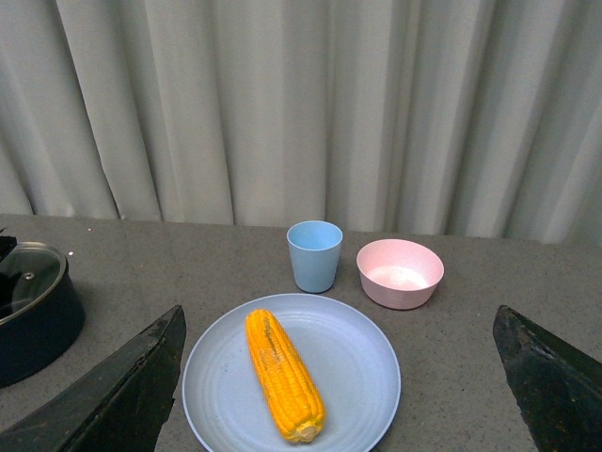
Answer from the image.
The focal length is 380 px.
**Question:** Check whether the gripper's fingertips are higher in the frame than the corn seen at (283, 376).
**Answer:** yes

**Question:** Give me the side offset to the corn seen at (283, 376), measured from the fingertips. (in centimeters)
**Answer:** left 2.6cm

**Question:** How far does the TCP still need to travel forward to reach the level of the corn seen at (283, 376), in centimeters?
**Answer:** approximately 16.3cm

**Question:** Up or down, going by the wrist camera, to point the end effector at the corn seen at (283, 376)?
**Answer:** down

